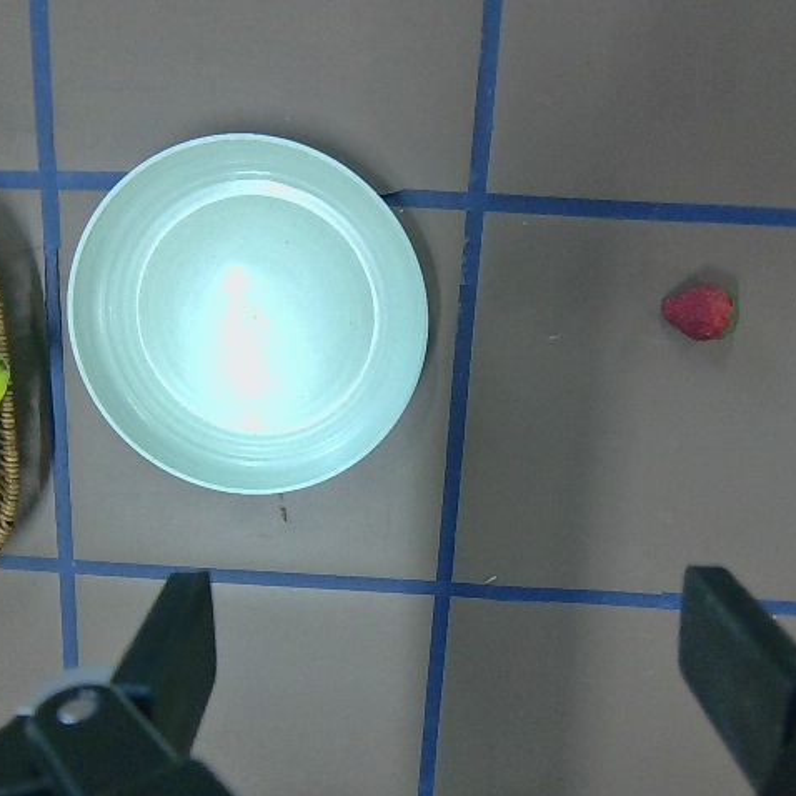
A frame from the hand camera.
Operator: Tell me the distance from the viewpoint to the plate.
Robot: 44.1cm
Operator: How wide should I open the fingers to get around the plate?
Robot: 19.6cm
